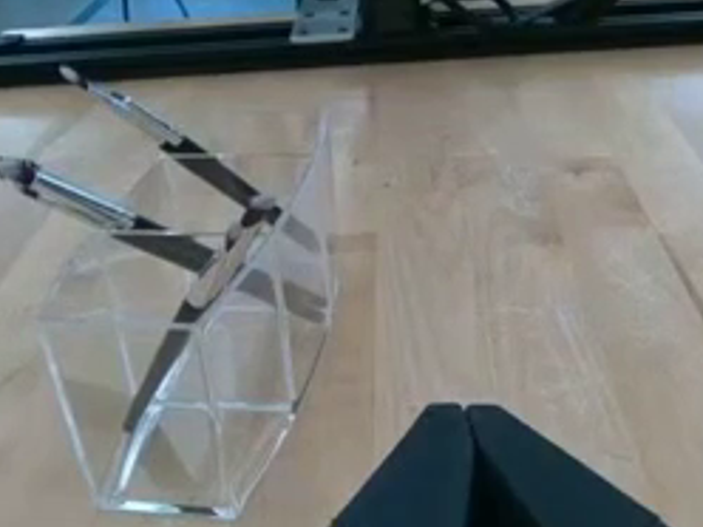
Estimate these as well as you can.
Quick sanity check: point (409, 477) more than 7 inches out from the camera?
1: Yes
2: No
2: No

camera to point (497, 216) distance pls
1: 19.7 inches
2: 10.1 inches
1: 19.7 inches

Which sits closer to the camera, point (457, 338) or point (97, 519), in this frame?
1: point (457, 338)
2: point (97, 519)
2: point (97, 519)

